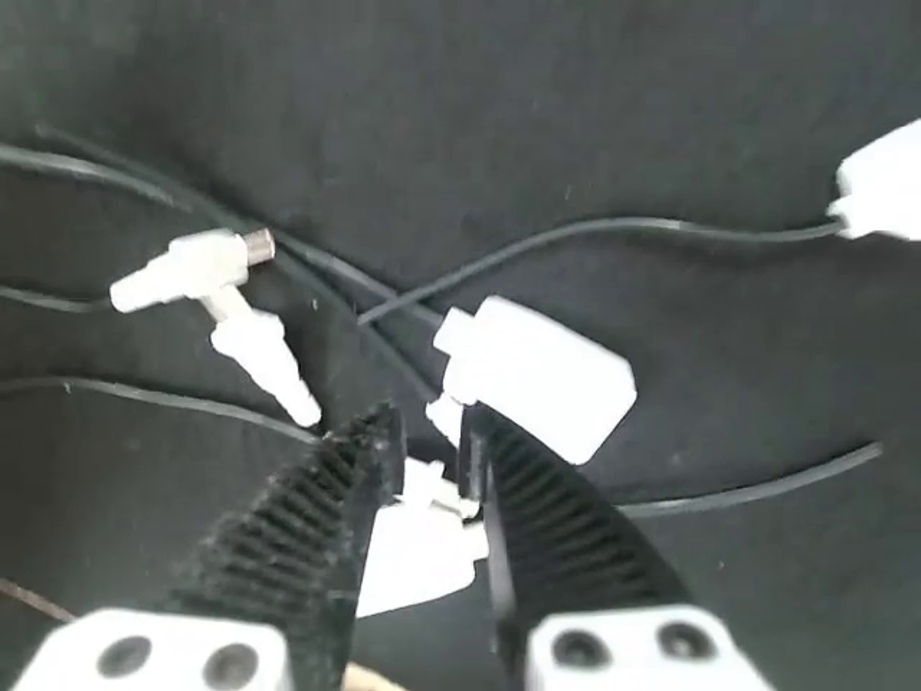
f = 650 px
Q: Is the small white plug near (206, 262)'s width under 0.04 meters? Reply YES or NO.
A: YES
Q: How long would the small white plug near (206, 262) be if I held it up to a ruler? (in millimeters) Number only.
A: 45
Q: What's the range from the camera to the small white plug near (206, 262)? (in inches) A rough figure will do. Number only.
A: 7
